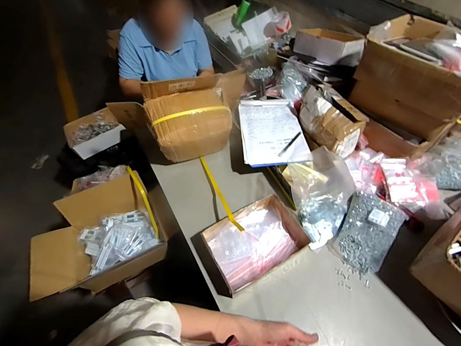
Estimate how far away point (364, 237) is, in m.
0.609
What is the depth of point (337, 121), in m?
0.718
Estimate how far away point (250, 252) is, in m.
0.609
